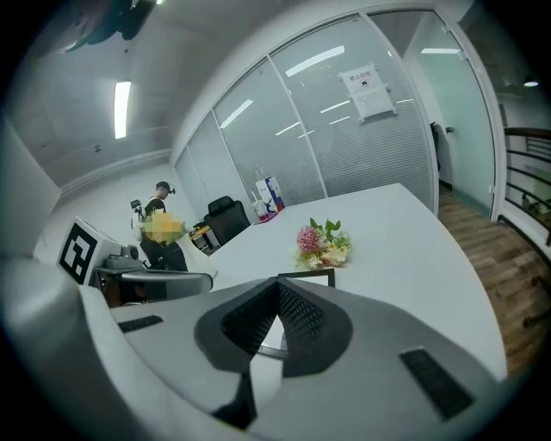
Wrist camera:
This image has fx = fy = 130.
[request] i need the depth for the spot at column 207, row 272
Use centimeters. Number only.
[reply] 44.0
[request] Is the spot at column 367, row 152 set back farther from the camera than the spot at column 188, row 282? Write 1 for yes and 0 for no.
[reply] 1
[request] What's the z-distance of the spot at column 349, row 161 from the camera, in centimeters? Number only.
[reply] 107.6
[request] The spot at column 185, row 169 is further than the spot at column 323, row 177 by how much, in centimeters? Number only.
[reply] 136.8
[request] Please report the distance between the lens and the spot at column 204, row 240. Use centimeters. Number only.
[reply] 256.3
